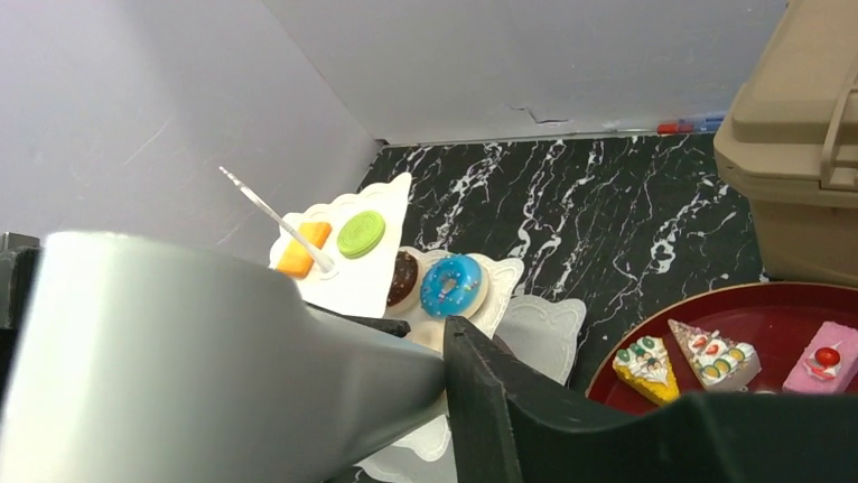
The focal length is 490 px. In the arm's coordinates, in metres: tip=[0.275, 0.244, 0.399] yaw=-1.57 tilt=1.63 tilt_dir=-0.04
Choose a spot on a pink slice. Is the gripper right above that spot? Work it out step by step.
Pink slice: at (820, 359)
Spot straight below the gripper: below the image
Offset right in the image ≈ 0.172 m
Offset up in the image ≈ 0.104 m
Image right, in the arm's axes = (cos(yaw), sin(yaw)) = (cos(-1.57), sin(-1.57)) = (0.001, -1.000)
Image up, in the arm's axes = (-sin(yaw), cos(yaw)) = (1.000, 0.001)
Move = offset right × image right + offset up × image up = 0.172 × (0.001, -1.000) + 0.104 × (1.000, 0.001) = (0.104, -0.172) m
Target = tip + move = (0.275, 0.244) + (0.104, -0.172) = (0.379, 0.072) m
Length of the move = √(0.104² + (-0.172)²) = 0.201 m
Lined up (within 0.02 m)? 0.201 ≥ 0.02, so no
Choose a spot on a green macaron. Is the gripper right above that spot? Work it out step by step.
Green macaron: at (360, 233)
Spot straight below the gripper: below the image
Offset right in the image ≈ -0.089 m
Offset up in the image ≈ 0.204 m
Image right, in the arm's axes = (cos(yaw), sin(yaw)) = (cos(-1.57), sin(-1.57)) = (0.001, -1.000)
Image up, in the arm's axes = (-sin(yaw), cos(yaw)) = (1.000, 0.001)
Move = offset right × image right + offset up × image up = -0.089 × (0.001, -1.000) + 0.204 × (1.000, 0.001) = (0.204, 0.089) m
Target = tip + move = (0.275, 0.244) + (0.204, 0.089) = (0.479, 0.333) m
Length of the move = √(0.204² + 0.089²) = 0.223 m
Lined up (within 0.02 m)? 0.223 ≥ 0.02, so no
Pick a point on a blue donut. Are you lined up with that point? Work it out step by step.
Blue donut: at (451, 282)
Spot straight below the gripper: below the image
Offset right in the image ≈ -0.059 m
Offset up in the image ≈ 0.211 m
Image right, in the arm's axes = (cos(yaw), sin(yaw)) = (cos(-1.57), sin(-1.57)) = (0.001, -1.000)
Image up, in the arm's axes = (-sin(yaw), cos(yaw)) = (1.000, 0.001)
Move = offset right × image right + offset up × image up = -0.059 × (0.001, -1.000) + 0.211 × (1.000, 0.001) = (0.211, 0.059) m
Target = tip + move = (0.275, 0.244) + (0.211, 0.059) = (0.486, 0.303) m
Length of the move = √(0.211² + 0.059²) = 0.219 m
Lined up (within 0.02 m)? 0.219 ≥ 0.02, so no
